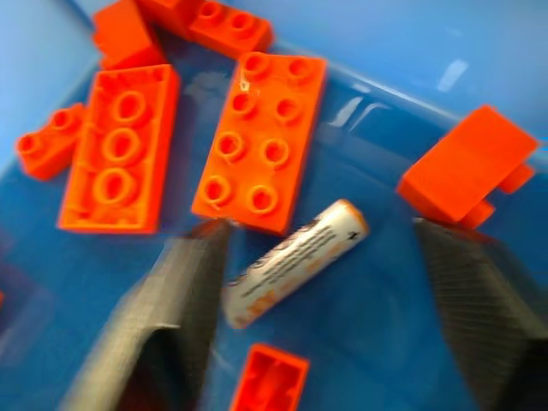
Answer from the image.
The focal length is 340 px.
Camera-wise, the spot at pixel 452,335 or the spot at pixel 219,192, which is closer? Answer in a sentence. Looking at the spot at pixel 452,335 and the spot at pixel 219,192, what sits nearer the lens is the spot at pixel 452,335.
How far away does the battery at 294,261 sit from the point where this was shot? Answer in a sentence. The camera sees the battery at 294,261 at a depth of 4 inches.
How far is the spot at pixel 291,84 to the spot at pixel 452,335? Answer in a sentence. The direct distance between the spot at pixel 291,84 and the spot at pixel 452,335 works out to 3 inches.
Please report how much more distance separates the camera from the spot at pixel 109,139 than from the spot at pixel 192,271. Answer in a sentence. In this image, the spot at pixel 109,139 is behind the spot at pixel 192,271 by roughly 2 inches.
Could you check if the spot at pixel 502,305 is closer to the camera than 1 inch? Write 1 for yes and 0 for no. 0
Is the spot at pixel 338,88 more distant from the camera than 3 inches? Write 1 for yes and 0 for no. 1
